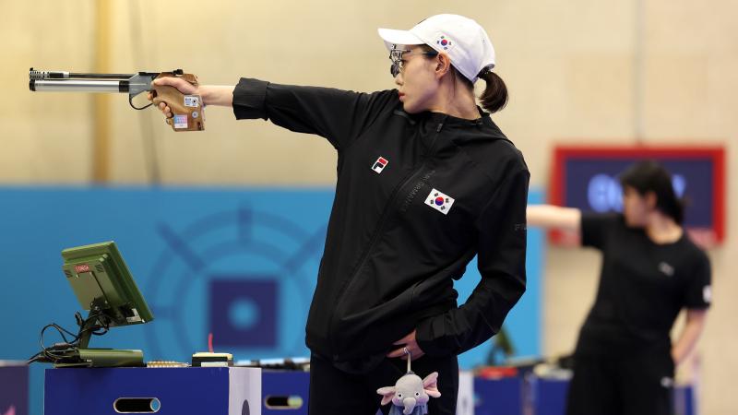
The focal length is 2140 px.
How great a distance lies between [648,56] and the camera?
52.7ft

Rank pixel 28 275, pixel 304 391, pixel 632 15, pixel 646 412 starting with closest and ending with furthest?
1. pixel 304 391
2. pixel 646 412
3. pixel 28 275
4. pixel 632 15

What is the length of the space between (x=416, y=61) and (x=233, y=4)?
31.1 ft

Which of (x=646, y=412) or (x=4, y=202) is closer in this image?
(x=646, y=412)

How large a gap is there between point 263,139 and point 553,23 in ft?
7.95

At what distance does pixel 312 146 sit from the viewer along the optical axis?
1485 centimetres

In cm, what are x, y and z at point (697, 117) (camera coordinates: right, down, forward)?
(247, -68, 1606)

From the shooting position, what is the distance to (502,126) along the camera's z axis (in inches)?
609

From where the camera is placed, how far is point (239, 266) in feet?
45.3

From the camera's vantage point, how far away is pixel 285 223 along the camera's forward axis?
13.9 metres

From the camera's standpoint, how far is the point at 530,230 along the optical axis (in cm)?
1463

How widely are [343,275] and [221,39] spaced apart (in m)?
9.61

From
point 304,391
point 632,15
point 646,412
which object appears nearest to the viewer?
point 304,391

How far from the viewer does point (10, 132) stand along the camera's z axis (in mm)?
14297

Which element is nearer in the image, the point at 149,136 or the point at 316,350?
the point at 316,350

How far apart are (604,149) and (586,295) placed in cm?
113

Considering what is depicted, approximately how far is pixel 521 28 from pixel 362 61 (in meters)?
1.32

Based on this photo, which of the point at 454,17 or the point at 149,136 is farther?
the point at 149,136

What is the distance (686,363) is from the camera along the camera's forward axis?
51.4 ft

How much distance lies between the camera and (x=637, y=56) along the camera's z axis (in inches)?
632

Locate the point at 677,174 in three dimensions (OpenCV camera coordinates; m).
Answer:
(2.25, -0.24, 15.59)

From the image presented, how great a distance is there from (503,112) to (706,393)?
2648mm

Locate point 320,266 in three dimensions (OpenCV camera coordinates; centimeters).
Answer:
(-12, 15, 549)
